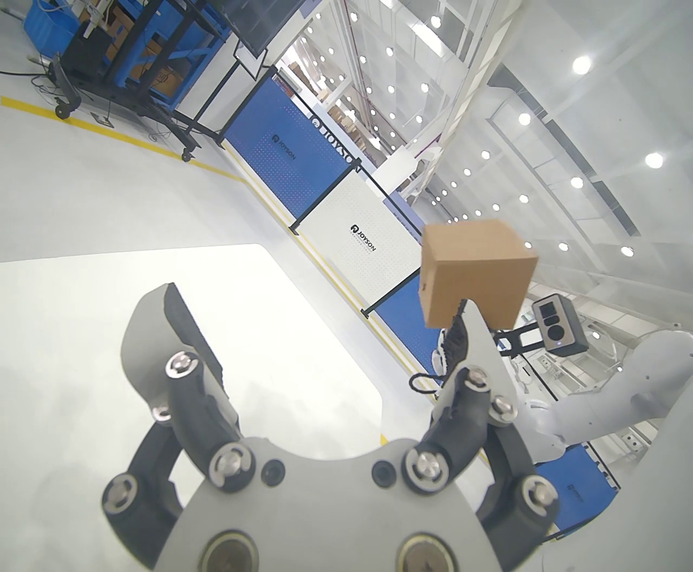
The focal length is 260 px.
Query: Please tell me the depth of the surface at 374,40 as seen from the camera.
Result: The camera is 4.73 metres from the surface at 374,40.
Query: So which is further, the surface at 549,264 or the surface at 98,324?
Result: I think the surface at 549,264.
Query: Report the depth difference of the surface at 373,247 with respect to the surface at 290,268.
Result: Roughly 0.59 metres.
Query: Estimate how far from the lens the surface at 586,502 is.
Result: 2.86 metres from the camera.
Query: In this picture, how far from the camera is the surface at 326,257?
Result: 3.35 metres.
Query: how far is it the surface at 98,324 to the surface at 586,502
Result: Around 5.08 metres.
